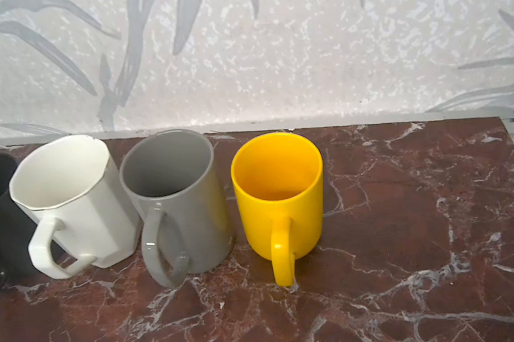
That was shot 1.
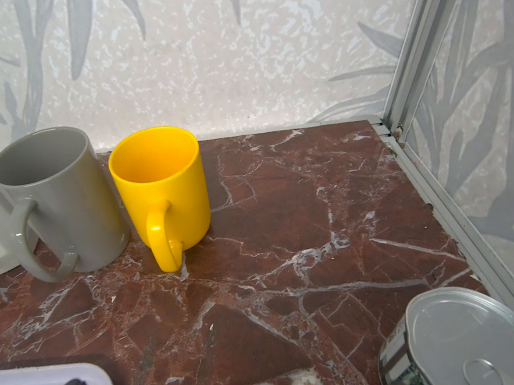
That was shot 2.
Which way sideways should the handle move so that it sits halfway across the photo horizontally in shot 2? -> right
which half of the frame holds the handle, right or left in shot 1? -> left
